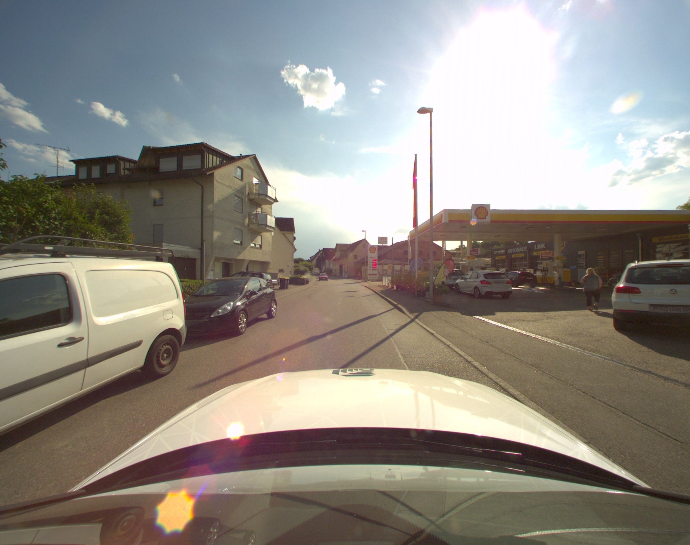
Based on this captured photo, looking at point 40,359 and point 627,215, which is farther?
point 627,215

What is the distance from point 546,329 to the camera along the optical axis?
6456mm

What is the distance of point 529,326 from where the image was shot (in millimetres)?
6880

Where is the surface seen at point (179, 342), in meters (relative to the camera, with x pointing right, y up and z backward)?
(-2.81, -1.16, -4.27)

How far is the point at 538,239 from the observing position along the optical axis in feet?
85.6

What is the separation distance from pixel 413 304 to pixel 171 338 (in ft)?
29.0

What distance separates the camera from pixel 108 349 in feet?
9.88

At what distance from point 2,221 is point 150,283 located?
13.7 ft

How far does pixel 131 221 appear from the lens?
26.5 feet

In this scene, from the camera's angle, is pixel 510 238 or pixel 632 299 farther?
pixel 510 238

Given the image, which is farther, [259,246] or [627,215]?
[259,246]

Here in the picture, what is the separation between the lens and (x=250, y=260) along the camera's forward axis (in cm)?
2553

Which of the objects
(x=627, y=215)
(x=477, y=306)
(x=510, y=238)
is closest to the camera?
(x=477, y=306)

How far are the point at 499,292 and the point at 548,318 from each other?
6.30 m

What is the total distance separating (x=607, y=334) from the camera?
5.80 meters

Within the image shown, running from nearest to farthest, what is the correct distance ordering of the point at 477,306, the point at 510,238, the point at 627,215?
1. the point at 477,306
2. the point at 627,215
3. the point at 510,238

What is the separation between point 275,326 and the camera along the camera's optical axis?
25.0 ft

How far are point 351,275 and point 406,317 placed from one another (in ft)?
208

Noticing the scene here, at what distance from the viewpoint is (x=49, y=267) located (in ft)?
8.60

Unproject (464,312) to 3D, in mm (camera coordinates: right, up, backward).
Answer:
(4150, -1487, -9335)

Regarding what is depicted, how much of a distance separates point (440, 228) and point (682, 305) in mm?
15262

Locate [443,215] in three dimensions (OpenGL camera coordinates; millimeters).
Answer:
(6121, 3570, -16901)

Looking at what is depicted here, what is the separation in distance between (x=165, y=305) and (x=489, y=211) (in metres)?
17.8
